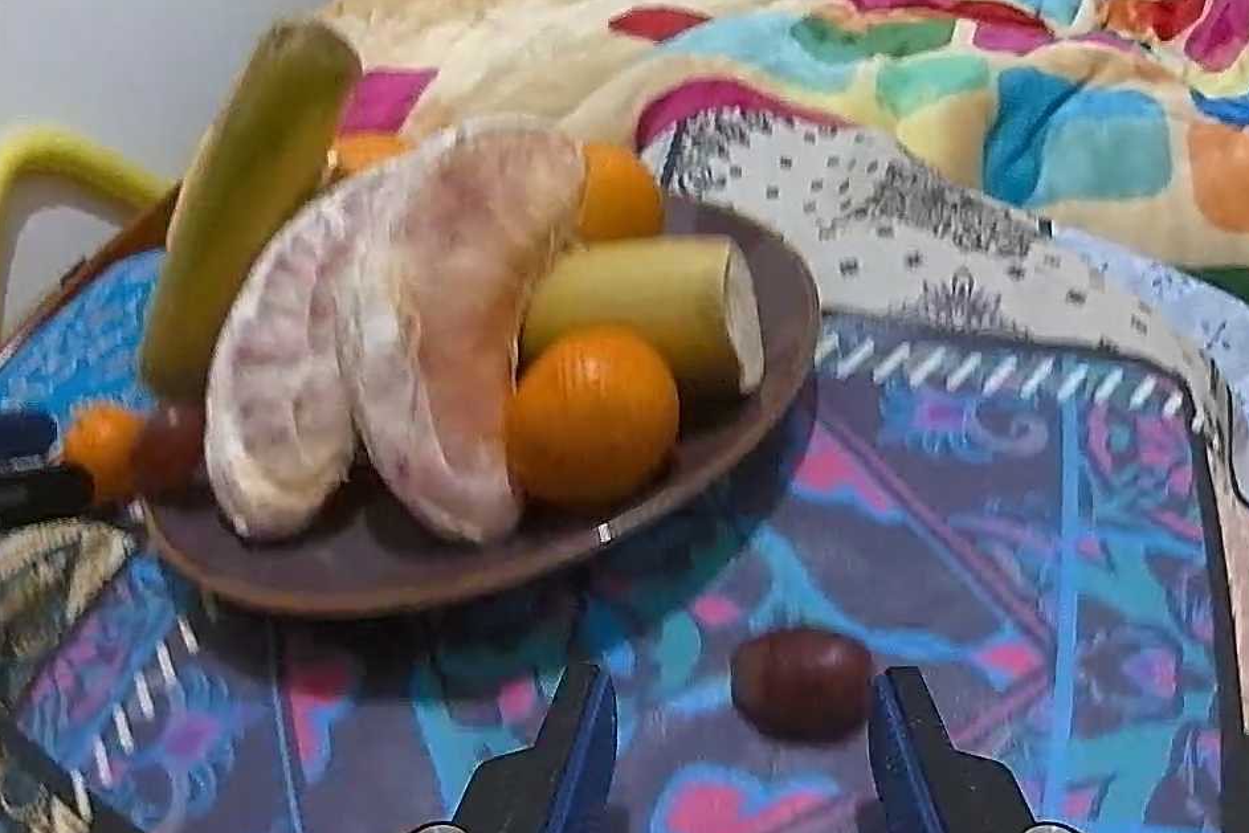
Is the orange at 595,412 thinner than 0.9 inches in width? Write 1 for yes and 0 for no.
0

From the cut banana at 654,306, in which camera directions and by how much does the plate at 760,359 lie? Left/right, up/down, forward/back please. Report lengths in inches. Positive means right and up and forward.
[+0.9, -0.3, +0.9]

